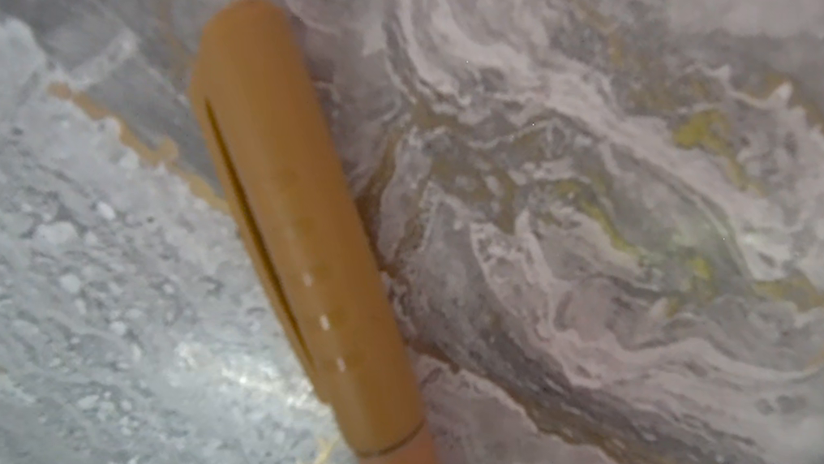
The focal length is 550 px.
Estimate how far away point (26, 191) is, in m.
0.08
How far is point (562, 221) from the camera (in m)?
0.08
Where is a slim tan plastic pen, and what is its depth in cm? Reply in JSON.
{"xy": [299, 228], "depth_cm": 7.1}
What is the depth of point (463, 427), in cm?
9.1
